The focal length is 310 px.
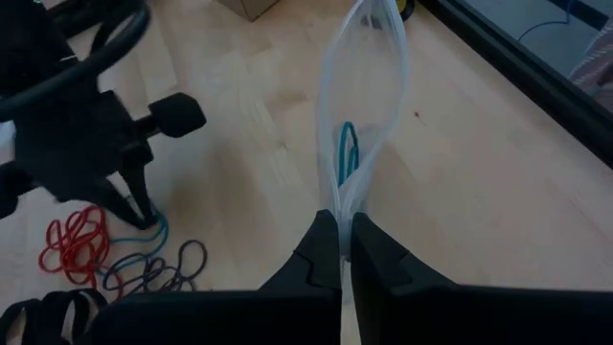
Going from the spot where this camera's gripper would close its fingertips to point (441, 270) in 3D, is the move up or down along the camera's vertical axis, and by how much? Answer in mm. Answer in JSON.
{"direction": "down", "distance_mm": 54}

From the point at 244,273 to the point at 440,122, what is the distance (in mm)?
220

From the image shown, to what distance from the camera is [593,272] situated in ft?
0.685

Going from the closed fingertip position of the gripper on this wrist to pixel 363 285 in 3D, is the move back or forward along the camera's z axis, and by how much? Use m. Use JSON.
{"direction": "back", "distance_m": 0.035}

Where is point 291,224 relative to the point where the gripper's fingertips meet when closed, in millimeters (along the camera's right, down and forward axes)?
(-26, 26, 164)

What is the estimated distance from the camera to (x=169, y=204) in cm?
31.3

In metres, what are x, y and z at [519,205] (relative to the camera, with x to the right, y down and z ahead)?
(0.162, 0.024, 0.238)

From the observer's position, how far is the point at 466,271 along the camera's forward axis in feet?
0.743

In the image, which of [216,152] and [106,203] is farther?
[216,152]

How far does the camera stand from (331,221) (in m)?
0.093

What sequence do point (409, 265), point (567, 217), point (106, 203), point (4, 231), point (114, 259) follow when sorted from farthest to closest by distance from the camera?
point (4, 231) → point (114, 259) → point (106, 203) → point (567, 217) → point (409, 265)

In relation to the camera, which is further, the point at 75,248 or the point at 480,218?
the point at 75,248

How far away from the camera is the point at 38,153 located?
20.1cm

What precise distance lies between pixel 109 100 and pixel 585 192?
0.366 m

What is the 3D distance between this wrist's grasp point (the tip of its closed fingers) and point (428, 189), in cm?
17.5

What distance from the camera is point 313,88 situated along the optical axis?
337 millimetres

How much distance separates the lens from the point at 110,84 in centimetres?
42.3

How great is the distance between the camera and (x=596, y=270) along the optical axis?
0.209 m

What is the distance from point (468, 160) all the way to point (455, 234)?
0.218ft

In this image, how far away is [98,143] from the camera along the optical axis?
207 millimetres

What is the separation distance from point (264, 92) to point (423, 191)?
0.662ft

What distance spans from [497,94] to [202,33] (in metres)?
0.371

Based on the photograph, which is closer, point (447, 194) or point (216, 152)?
point (447, 194)

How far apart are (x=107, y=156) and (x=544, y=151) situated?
0.334 meters

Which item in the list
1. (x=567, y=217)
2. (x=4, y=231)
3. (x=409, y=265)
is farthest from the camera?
(x=4, y=231)

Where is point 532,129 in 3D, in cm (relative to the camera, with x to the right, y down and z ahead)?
(18.9, -3.7, 26.2)

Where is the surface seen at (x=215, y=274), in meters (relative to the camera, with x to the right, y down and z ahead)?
(-0.082, 0.087, 0.269)
